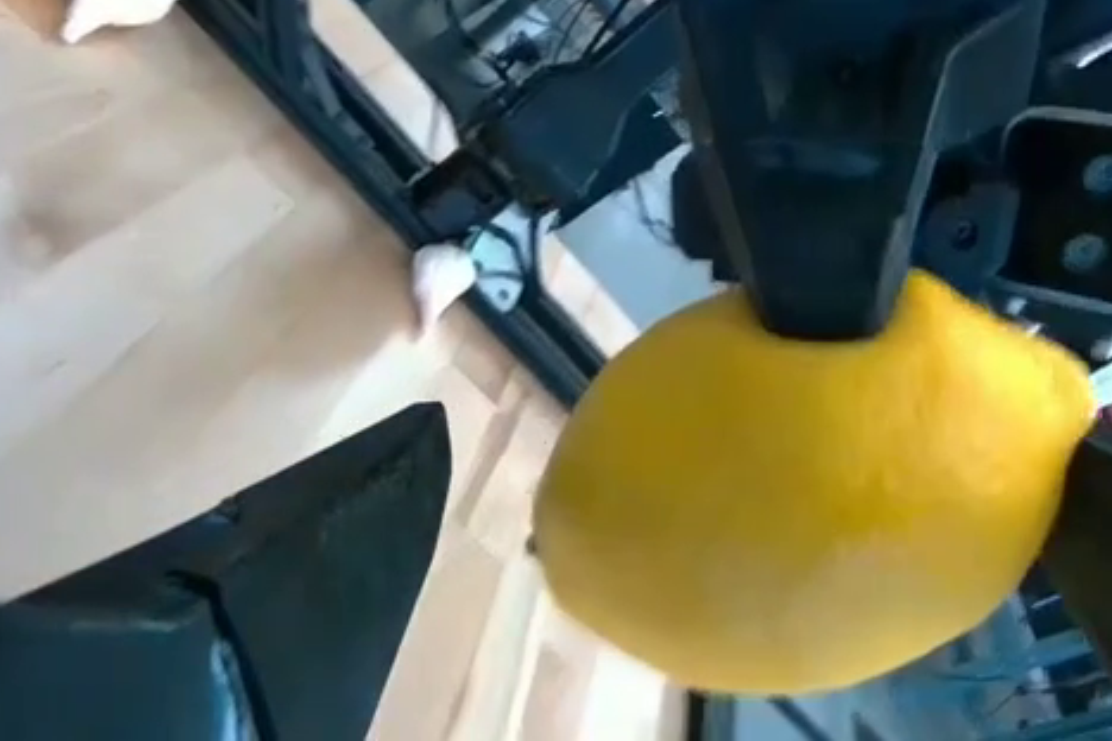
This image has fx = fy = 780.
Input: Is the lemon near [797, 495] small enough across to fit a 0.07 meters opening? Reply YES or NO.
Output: YES
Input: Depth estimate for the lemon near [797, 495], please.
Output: 0.087 meters
